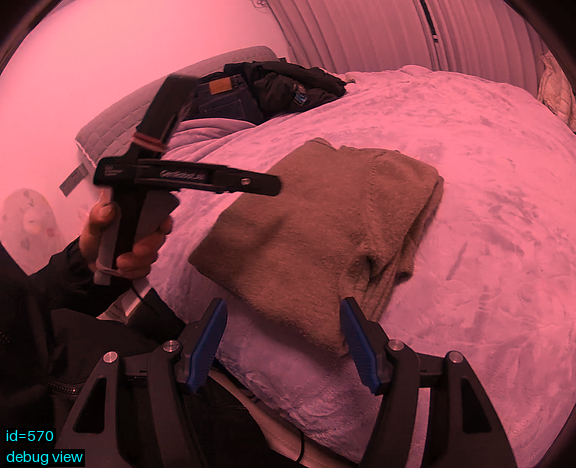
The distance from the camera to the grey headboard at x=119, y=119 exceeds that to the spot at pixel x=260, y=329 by 613 millimetres.
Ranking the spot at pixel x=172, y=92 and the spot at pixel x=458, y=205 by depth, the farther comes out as the spot at pixel x=458, y=205.
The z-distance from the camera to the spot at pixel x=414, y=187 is 186 millimetres.
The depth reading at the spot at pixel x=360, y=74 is 1122 millimetres.
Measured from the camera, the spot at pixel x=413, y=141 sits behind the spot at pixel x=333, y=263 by 169 millimetres.
